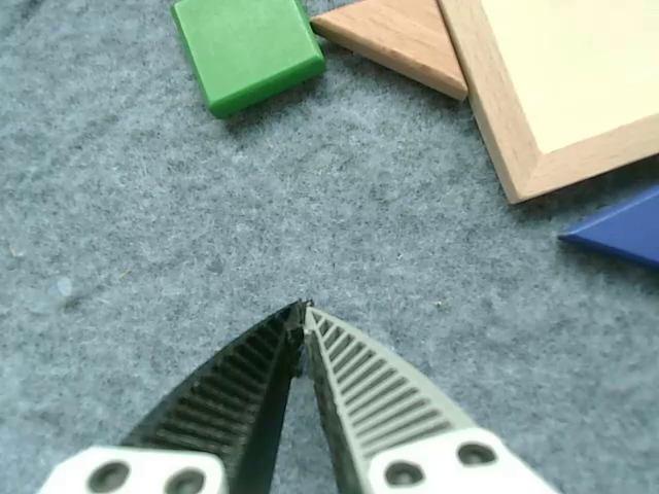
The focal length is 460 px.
From this vantage point, how far off is the spot at <562, 244>? Reply in plain English. Answer: Along the camera's viewing axis, the spot at <562, 244> is 13 cm out.
So how far away from us is the spot at <558, 46> in this picture? Reply in plain English. Answer: The spot at <558, 46> lies at roughly 13 cm from the camera.
Estimate depth: the spot at <264, 134>. Reply in plain English. Answer: From the viewpoint of this photo, the spot at <264, 134> is 14 cm away.
Where along the depth axis is the spot at <585, 371>, counting from the camera? Reply in plain English. Answer: The camera is separated from the spot at <585, 371> by 13 cm.
Give me the range from the camera to the spot at <168, 267>. Reply in plain English. Answer: The distance from the camera to the spot at <168, 267> is 14 cm.
What's the distance between the spot at <585, 371> and the spot at <558, 46>? Reply in plain English. Answer: The spot at <585, 371> and the spot at <558, 46> sit about 9 cm from each other.
Guess how far the spot at <296, 291> is from the lens. Reply in plain English. Answer: The spot at <296, 291> is at a depth of 14 cm.
